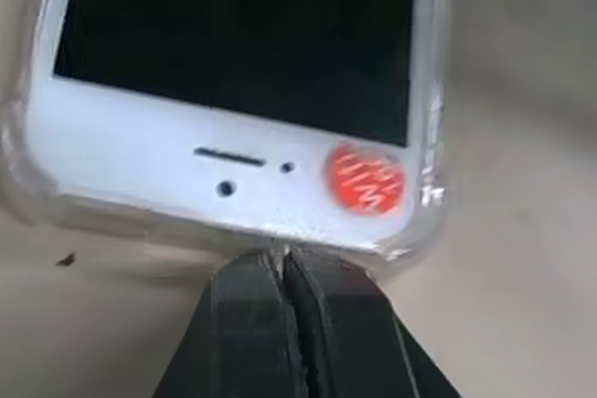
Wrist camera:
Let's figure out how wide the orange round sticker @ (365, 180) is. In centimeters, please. About 1.1cm, judging by the image.
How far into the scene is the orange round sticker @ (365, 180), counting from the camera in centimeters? 10.9cm from the camera.
